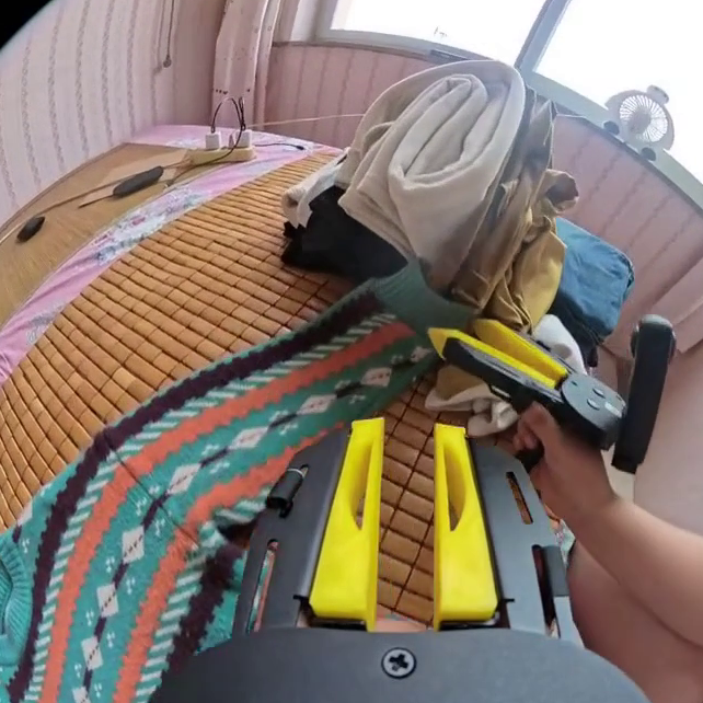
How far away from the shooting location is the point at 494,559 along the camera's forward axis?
0.057 meters

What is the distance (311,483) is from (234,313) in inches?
16.76

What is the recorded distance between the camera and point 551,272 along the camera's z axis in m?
0.430

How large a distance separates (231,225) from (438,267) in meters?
0.493

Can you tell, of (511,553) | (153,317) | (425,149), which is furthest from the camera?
(153,317)

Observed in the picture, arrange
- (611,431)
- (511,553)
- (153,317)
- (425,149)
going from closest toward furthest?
(511,553), (611,431), (425,149), (153,317)

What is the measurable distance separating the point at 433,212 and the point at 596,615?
496mm

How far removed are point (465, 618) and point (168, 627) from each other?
13.00 inches

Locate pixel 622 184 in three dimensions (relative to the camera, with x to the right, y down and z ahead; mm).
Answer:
(1045, -784, 890)

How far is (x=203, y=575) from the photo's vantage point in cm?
22.9

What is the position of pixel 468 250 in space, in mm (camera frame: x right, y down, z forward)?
(104, -99, 274)

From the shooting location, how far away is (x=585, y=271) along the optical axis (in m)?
0.485

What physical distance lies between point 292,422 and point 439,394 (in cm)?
18.8

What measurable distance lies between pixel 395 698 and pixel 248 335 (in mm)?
448

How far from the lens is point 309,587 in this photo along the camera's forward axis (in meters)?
0.056

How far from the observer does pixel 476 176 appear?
0.769ft

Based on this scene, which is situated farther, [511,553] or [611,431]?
[611,431]

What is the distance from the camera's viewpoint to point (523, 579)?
0.049 metres

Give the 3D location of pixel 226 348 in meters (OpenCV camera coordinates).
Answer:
(-0.175, -0.009, 0.426)

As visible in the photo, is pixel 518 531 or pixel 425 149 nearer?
pixel 518 531

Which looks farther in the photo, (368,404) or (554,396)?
(368,404)

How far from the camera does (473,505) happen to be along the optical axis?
0.238 ft

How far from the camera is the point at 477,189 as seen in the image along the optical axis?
24.5 centimetres
